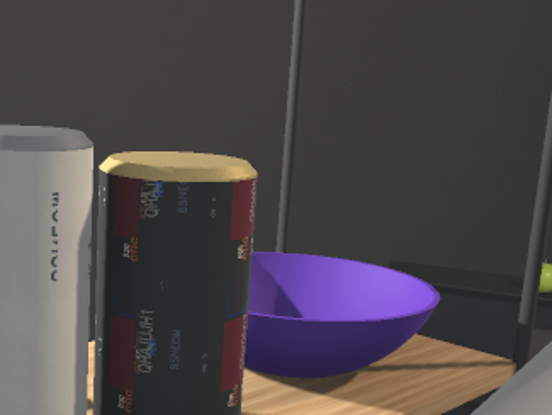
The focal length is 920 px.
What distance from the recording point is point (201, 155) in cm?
40.2

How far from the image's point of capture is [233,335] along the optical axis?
1.242 ft

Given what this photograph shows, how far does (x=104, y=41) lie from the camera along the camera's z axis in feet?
9.005

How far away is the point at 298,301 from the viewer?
1.891ft

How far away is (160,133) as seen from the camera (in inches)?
113.25

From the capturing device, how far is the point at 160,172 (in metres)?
0.354

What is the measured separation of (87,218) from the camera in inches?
13.52

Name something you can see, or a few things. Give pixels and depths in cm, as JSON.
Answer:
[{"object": "bowl", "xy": [328, 300], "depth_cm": 57.5}, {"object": "can", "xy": [36, 298], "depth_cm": 32.8}]

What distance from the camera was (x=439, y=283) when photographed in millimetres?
2216
